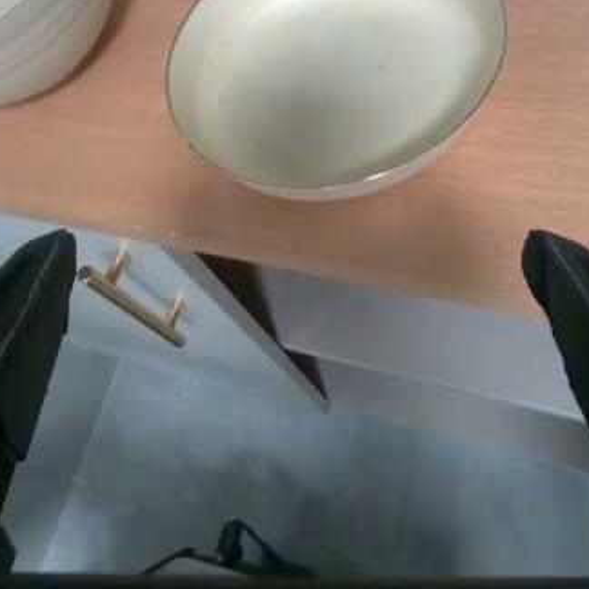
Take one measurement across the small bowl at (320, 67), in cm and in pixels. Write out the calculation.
Real span ≈ 15.1 cm
Endpoints: (169, 67), (500, 67)
Apparent span = 500 − 169 = 331 px
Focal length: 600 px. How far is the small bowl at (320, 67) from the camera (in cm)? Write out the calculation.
Depth = focal length × real span / apparent span = 600 × 15.1 / 331 = 27.4 cm
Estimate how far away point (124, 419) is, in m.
1.09
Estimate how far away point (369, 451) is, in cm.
93.2
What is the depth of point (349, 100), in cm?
28.9
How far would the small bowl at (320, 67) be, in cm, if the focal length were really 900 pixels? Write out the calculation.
Depth = focal length × real span / apparent span = 900 × 15.1 / 331 = 41.1 cm
